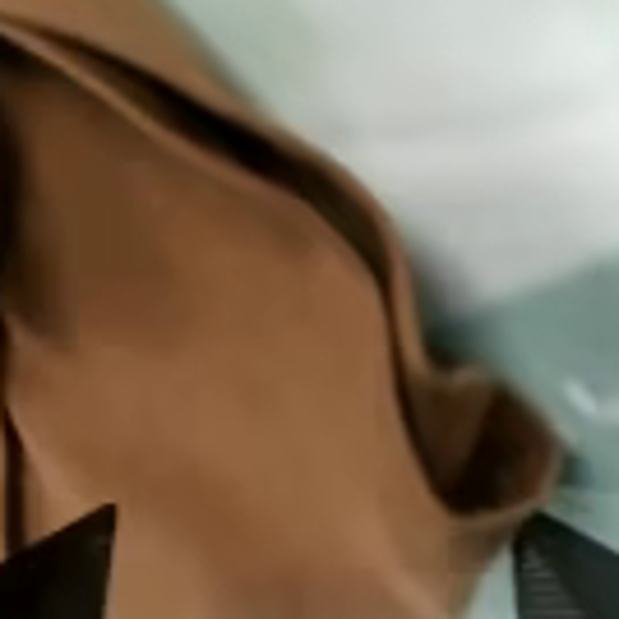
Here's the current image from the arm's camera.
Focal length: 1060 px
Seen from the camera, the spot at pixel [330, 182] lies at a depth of 177 millimetres.
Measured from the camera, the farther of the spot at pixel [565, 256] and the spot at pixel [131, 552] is the spot at pixel [131, 552].
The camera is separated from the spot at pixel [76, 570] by 166 millimetres.
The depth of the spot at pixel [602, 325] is 162 millimetres.
